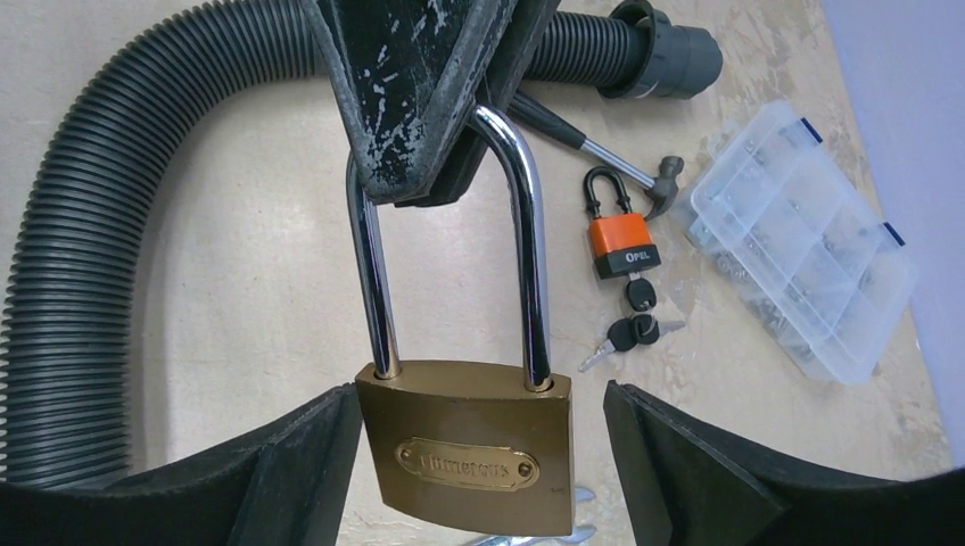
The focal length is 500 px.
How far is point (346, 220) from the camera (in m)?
0.308
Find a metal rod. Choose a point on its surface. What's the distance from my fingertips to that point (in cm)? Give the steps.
Where the fingertips would meet: at (483, 401), depth ≈ 14.6 cm
Metal rod: at (491, 122), depth ≈ 9.8 cm
Ahead = object depth − fingertip depth = 9.8 − 14.6 = -4.8 cm
Right of the fingertips ≈ 0.2 cm
Down from the fingertips ≈ -6.7 cm
Straight-line distance = √(ahead² + right² + down²) = √((-4.8)² + 0.2² + (-6.7)²) = 8.2 cm
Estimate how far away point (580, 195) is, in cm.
37.0
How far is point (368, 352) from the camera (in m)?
0.300
